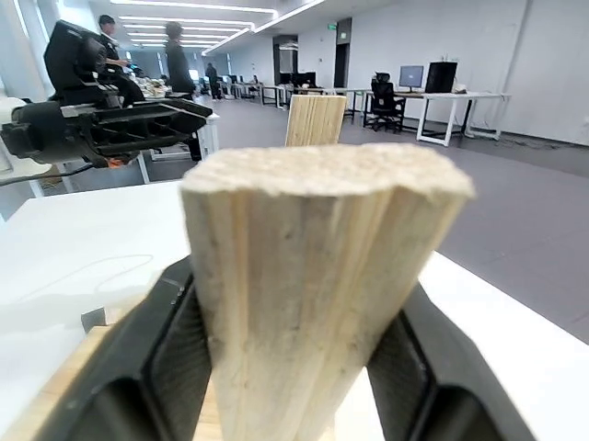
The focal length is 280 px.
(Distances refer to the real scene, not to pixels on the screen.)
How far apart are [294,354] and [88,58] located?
11.88 inches

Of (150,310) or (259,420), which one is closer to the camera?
(150,310)

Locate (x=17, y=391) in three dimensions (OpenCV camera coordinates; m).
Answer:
(-0.240, 0.136, 0.236)

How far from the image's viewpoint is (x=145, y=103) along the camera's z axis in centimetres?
22.7

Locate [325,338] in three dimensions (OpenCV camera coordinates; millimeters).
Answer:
(7, 24, 64)

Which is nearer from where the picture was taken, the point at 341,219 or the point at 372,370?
the point at 341,219

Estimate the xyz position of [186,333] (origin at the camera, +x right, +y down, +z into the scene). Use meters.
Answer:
(-0.024, 0.021, 0.061)

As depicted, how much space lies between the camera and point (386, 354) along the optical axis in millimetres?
66

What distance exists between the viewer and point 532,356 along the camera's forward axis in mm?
276

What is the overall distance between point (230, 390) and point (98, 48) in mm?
310

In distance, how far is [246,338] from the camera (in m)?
0.065

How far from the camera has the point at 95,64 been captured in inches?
9.39

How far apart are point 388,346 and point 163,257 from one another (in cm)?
41.8

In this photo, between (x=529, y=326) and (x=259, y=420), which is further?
(x=529, y=326)

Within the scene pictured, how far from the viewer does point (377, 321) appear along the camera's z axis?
0.064 metres

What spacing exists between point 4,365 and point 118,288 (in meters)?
0.128

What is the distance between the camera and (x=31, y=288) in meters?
0.363

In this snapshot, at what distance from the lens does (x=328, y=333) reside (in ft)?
0.208

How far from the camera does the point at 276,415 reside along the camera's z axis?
0.281ft

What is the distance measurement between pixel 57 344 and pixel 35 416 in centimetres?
8.8

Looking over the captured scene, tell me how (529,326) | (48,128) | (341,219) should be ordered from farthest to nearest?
(529,326)
(48,128)
(341,219)

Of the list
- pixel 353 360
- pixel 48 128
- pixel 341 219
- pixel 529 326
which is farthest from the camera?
pixel 529 326

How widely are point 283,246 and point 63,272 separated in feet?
1.550
